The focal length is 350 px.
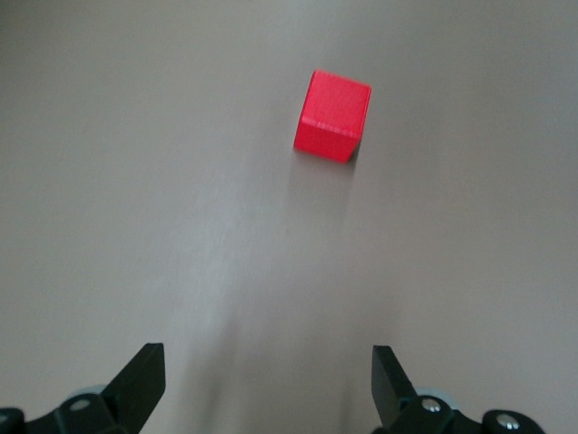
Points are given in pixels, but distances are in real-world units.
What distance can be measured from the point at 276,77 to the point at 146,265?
0.202 meters

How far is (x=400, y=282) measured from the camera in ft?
0.945

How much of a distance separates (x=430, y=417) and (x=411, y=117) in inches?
11.43

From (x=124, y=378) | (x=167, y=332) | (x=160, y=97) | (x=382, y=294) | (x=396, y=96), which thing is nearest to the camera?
(x=124, y=378)

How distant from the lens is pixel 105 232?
0.274 meters

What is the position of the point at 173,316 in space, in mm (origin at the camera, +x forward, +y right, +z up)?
(263, -86, -75)

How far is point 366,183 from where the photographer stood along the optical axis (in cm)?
31.0

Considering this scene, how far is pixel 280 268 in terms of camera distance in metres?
0.281

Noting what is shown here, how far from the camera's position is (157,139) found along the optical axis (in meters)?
0.300

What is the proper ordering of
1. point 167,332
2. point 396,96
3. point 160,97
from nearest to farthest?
point 167,332, point 160,97, point 396,96

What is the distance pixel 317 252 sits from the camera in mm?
288

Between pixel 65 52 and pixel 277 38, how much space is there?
191mm

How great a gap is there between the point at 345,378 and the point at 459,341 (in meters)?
0.098

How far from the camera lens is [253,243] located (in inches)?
11.19

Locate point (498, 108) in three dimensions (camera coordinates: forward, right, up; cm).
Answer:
(34.7, 20.8, 10.8)

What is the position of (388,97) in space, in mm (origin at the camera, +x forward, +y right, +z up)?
(337, 95, 115)

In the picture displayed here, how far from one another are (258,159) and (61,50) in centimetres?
20.1

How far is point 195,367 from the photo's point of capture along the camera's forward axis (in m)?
0.255

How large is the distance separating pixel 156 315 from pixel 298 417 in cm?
12.8

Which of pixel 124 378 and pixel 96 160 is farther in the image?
pixel 96 160

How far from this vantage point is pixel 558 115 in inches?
13.87

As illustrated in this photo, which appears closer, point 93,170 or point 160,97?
point 93,170

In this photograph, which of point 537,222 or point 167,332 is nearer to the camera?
point 167,332
